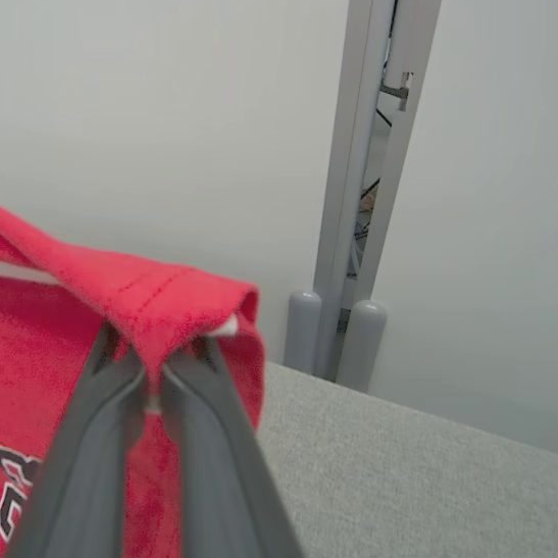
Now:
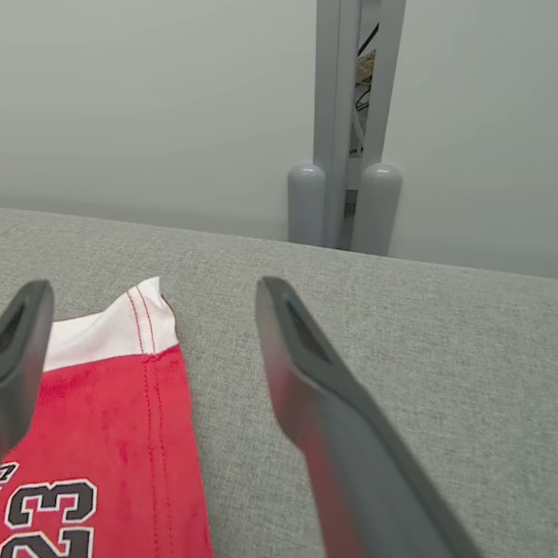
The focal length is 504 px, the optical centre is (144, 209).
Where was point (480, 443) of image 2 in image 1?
[401, 556]
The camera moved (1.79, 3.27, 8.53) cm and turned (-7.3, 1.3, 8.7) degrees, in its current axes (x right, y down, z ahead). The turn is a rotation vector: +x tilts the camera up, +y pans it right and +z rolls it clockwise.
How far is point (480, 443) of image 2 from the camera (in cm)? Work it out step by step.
Same point in image 1: (401, 556)
Lens distortion: too large to triangulate
Estimated depth ≈ 20.2 cm
